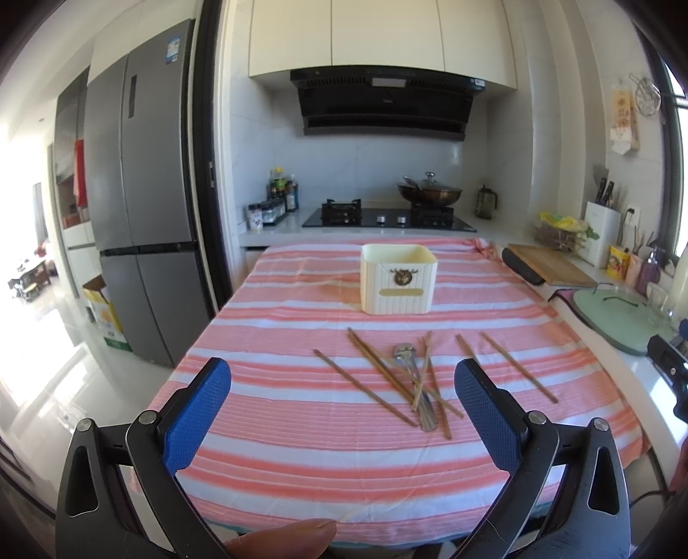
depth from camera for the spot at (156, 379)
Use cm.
129.7
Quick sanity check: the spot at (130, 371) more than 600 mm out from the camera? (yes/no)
yes
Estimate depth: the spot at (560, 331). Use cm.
47.0
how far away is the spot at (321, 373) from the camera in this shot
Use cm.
43.1
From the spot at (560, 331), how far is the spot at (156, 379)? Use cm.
194.2
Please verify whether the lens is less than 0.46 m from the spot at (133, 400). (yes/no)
no
